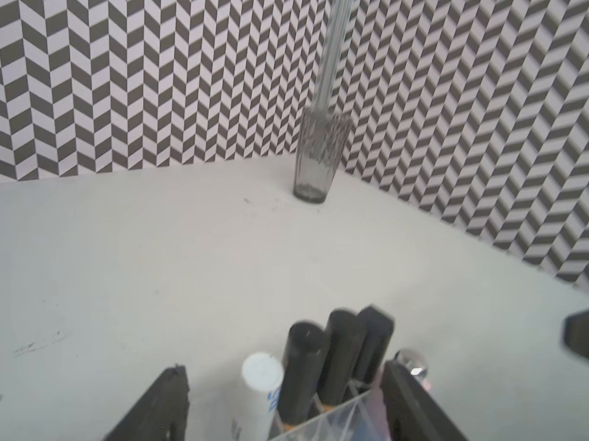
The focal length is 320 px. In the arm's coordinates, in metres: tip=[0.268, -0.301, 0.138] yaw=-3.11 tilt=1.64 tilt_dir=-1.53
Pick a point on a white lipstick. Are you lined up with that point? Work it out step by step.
White lipstick: at (259, 385)
Going straight down, the gripper lands: below the picture
Error right in the picture: about 0.002 m
Error up in the picture: about 0.029 m
Picture right, in the arm's axes = (cos(yaw), sin(yaw)) = (cos(-3.11), sin(-3.11)) = (-1.000, -0.032)
Picture up, in the arm's axes = (-sin(yaw), cos(yaw)) = (0.032, -1.000)
Move = error right * picture right + error up * picture up = 0.002 * (-1.000, -0.032) + 0.029 * (0.032, -1.000) = (-0.001, -0.029) m
Goal = tip + move = (0.268, -0.301) + (-0.001, -0.029) = (0.267, -0.330) m
Length of the move = sqrt((-0.001)^2 + (-0.029)^2) = 0.029 m
Lined up (within 0.02 m)? 0.029 >= 0.02, so no
